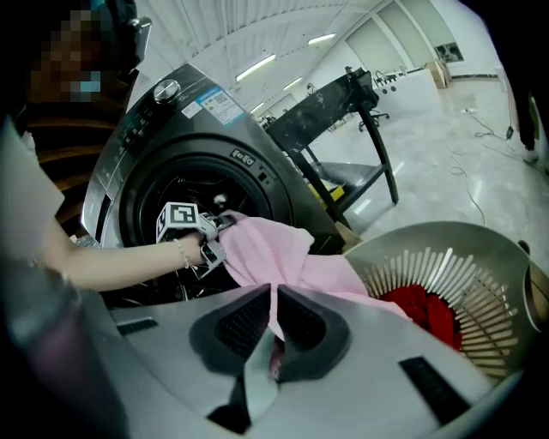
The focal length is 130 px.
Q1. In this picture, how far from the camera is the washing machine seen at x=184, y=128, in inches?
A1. 8.5 inches

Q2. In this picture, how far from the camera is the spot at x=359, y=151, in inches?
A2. 63.8 inches

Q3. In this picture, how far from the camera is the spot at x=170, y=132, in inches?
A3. 8.1 inches

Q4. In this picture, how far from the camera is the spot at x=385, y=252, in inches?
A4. 7.2 inches

